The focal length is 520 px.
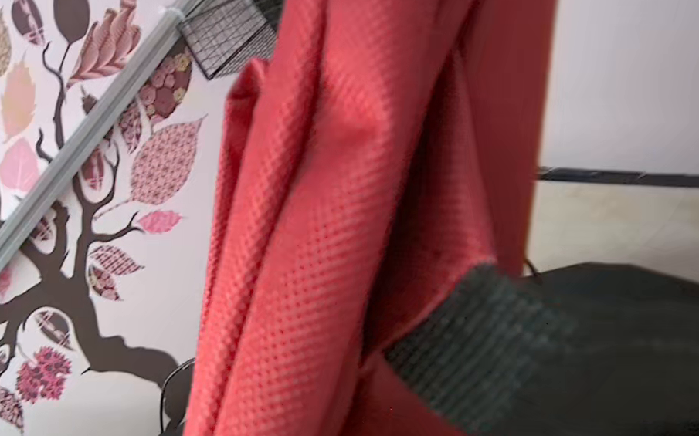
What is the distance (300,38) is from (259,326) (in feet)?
0.119

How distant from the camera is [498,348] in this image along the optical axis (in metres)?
0.078

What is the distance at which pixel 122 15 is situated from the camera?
70.5 cm

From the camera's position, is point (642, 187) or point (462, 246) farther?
point (642, 187)

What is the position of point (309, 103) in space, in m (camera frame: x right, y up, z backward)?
(-0.006, 0.014, -0.073)

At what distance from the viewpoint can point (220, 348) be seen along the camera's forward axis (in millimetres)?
67

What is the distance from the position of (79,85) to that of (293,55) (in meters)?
0.711

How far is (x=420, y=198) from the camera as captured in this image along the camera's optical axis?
0.082 m

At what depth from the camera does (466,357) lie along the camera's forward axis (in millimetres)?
78

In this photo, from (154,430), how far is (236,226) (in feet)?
2.734

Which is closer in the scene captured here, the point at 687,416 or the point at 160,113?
the point at 687,416

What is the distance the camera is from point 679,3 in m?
0.636

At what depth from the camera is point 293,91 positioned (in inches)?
2.84

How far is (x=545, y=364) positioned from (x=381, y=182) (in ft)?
0.106

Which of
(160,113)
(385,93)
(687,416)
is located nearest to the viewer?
(385,93)

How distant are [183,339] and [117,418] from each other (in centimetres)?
16.2

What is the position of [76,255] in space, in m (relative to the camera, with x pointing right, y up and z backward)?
(-0.389, -0.044, -0.679)

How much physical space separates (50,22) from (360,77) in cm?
72.1

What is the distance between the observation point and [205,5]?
2.502ft

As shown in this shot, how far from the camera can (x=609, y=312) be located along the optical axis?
85mm

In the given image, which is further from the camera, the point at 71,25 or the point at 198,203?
the point at 198,203

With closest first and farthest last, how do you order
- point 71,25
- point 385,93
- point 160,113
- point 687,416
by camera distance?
1. point 385,93
2. point 687,416
3. point 71,25
4. point 160,113

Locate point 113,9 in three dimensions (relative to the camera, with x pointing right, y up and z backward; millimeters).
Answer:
(-323, 270, -695)
